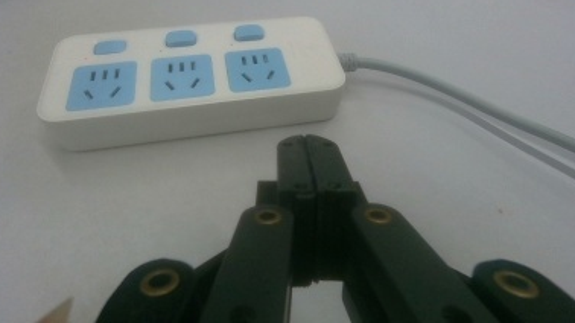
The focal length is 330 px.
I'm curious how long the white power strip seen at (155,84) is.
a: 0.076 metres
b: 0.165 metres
b
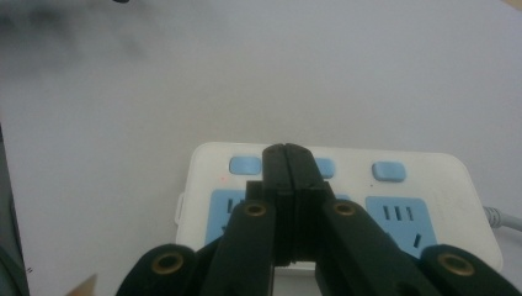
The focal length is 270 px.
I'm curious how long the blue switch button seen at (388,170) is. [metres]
0.020 metres.
